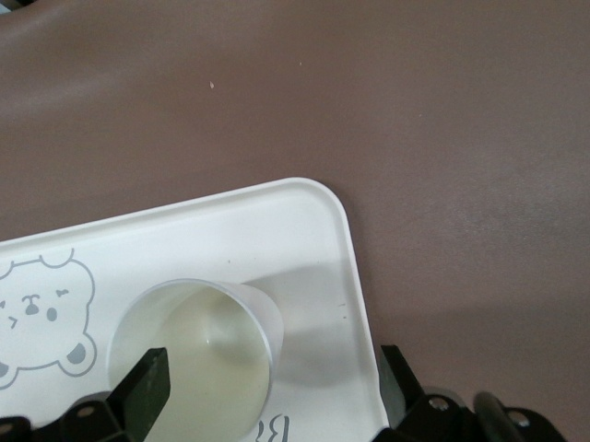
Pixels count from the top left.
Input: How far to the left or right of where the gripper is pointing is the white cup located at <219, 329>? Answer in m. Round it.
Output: 0.04 meters left.
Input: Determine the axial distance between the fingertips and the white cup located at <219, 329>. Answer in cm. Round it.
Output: About 7 centimeters.
